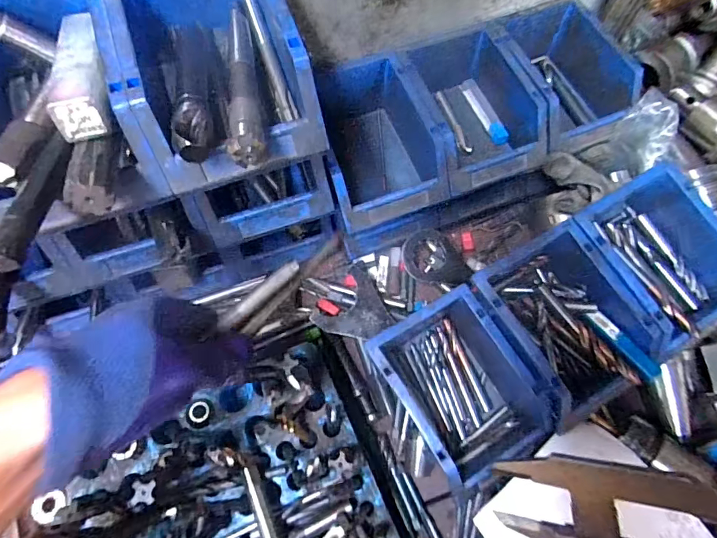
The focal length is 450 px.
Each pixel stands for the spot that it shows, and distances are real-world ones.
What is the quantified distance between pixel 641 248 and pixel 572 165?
0.10 metres

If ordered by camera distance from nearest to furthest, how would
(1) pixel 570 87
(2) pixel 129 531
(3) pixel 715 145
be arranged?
(2) pixel 129 531, (3) pixel 715 145, (1) pixel 570 87

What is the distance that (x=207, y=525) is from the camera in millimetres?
372

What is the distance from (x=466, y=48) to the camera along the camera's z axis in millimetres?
457

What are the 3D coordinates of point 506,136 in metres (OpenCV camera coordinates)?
(0.156, -0.139, 0.463)

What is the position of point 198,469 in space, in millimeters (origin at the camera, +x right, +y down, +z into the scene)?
(-134, 168, 382)

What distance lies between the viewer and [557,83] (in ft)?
1.60

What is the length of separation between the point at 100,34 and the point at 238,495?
0.35 m

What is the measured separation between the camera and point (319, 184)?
373mm

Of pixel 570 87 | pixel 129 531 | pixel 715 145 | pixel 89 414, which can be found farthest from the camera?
pixel 570 87

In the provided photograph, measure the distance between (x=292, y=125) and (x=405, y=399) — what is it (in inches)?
8.87

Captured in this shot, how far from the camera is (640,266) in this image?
1.353 ft

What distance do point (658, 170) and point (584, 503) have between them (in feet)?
1.04

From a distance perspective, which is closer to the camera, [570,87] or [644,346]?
[644,346]

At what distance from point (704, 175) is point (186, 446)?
54.7cm

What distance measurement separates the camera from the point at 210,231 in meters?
0.37

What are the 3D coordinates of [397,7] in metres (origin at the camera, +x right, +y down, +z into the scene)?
(0.037, -0.243, 0.411)

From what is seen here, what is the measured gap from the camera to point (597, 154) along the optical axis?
16.99 inches

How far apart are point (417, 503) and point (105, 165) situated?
1.231ft

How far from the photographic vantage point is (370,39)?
1.429 feet

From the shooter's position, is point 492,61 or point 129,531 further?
point 492,61

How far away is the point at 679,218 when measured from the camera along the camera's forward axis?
1.306 feet

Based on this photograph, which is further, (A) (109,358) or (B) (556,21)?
(B) (556,21)
